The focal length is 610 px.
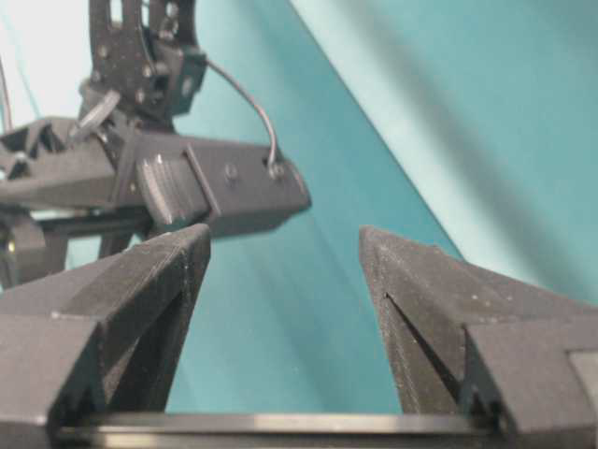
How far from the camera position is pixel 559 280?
1.435 ft

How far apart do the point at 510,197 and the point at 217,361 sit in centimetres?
25.4

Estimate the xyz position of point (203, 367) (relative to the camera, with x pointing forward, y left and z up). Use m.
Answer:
(0.413, 0.062, -0.091)

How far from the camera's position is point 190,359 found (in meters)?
0.410

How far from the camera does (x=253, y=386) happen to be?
1.396 feet

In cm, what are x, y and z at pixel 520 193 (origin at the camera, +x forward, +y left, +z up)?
(46.7, -17.4, 3.1)

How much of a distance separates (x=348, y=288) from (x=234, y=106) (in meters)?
0.198

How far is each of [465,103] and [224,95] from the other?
0.211 m

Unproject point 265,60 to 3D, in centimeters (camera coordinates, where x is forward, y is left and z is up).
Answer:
(58.8, 2.8, 16.7)

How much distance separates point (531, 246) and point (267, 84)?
28.3 centimetres

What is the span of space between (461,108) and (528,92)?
5.3 centimetres

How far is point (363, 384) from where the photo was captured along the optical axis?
1.520 feet

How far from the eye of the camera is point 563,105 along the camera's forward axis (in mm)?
475

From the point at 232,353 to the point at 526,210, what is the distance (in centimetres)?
24.5

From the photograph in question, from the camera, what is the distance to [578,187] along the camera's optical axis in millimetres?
452

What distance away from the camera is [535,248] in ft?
1.478

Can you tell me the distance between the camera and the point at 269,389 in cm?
43.2

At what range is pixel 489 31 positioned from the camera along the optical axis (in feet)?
1.700
